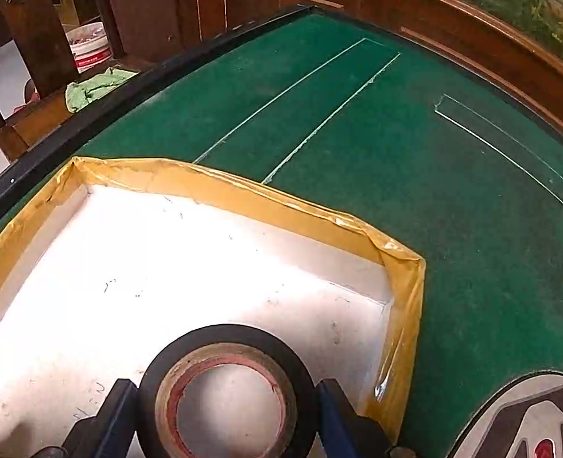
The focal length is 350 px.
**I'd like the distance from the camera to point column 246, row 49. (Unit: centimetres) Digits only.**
32.5

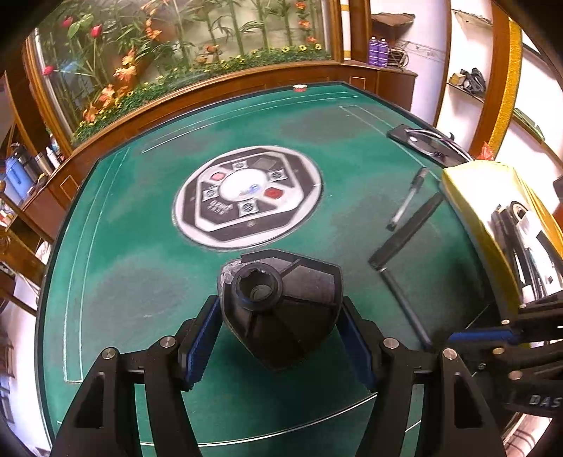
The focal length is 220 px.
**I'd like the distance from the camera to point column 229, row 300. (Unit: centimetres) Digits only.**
10.1

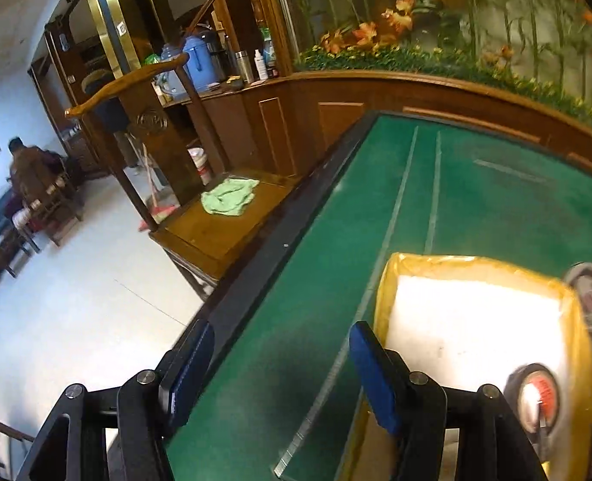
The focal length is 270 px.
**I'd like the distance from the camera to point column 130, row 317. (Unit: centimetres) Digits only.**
118.3

